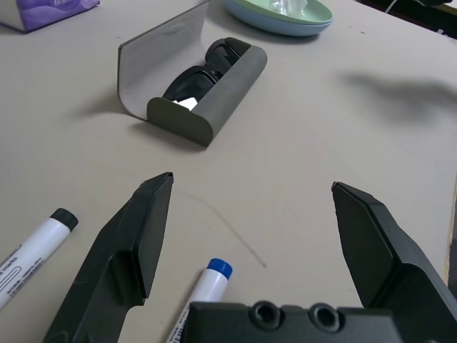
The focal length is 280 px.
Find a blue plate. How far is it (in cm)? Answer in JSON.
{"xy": [270, 24], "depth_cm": 39.2}
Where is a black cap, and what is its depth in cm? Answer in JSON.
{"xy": [64, 216], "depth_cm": 15.0}
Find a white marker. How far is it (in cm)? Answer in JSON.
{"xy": [29, 256], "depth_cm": 13.3}
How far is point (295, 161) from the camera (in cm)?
24.0
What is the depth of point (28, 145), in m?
0.193
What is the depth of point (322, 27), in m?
0.419
